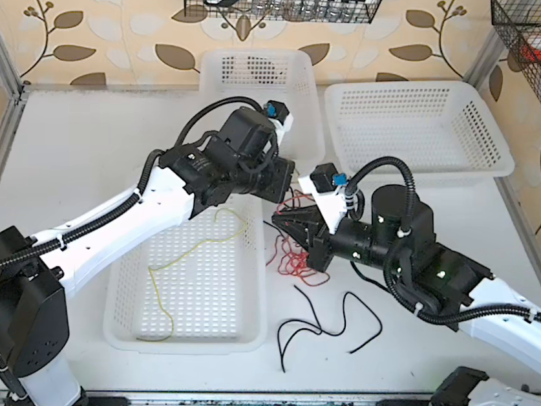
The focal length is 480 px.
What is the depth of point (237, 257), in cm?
93.0
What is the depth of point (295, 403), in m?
0.780
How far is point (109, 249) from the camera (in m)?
0.478
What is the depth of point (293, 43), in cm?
114.8
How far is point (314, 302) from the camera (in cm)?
87.7
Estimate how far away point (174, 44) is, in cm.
115.2
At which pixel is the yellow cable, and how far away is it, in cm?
(233, 236), 94.9 cm
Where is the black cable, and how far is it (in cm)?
(289, 327), 84.0 cm
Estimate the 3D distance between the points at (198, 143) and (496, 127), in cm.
72.4
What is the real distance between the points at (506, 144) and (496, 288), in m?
0.537
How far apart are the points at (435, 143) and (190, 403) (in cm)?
77.1
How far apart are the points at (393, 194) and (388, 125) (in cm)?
58.2
